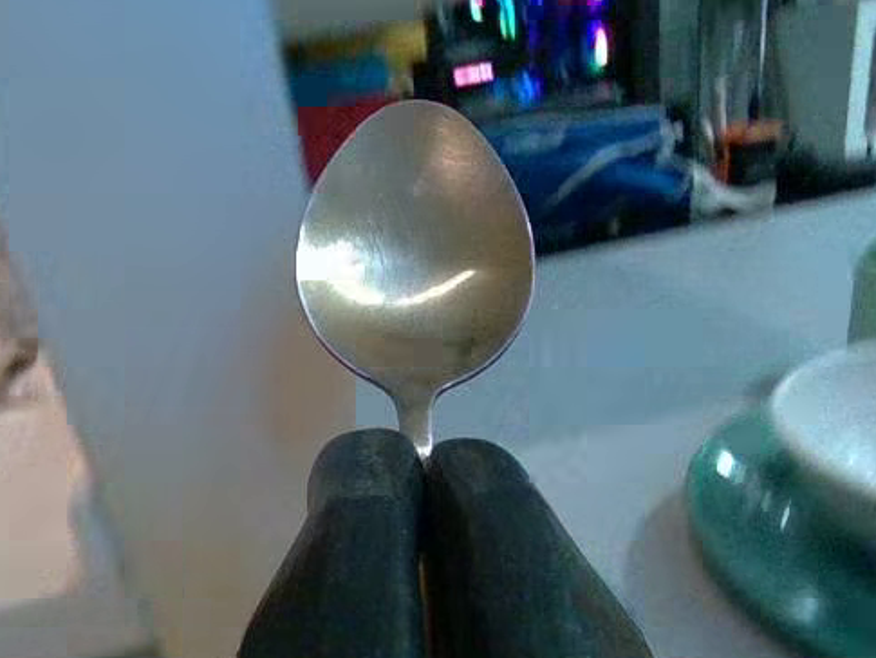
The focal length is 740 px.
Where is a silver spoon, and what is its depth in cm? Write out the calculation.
Location: (414, 257)
Opposite edges: (330, 160), (503, 350)
Span in the image = sqrt((503 - 330)^2 + (350 - 160)^2) = 257 px
Real span: about 4.7 cm
Depth = focal length * real span / span in the image = 740 * 4.7 / 257 = 13.5 cm
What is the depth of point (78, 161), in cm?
19.5
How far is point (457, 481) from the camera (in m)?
0.083
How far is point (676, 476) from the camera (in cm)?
34.9
